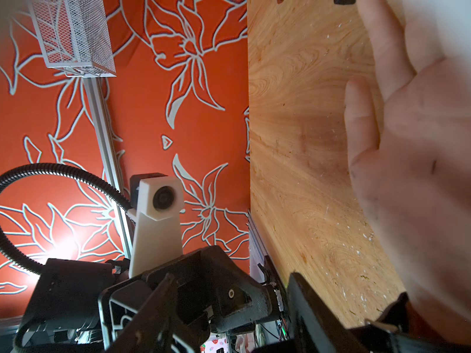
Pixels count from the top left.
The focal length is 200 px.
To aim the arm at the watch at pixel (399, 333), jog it 6.6 cm to the right and 0.1 cm down.
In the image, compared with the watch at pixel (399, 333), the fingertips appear higher.
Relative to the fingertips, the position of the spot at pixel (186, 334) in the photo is lower.
